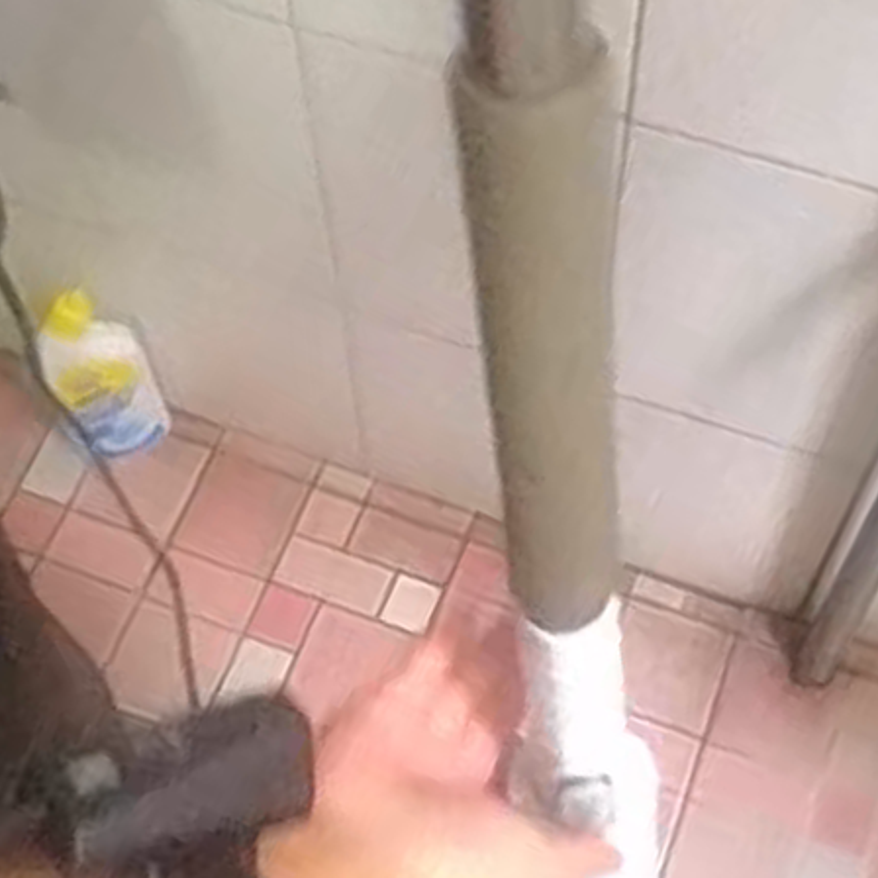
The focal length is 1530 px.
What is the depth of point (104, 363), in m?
1.342
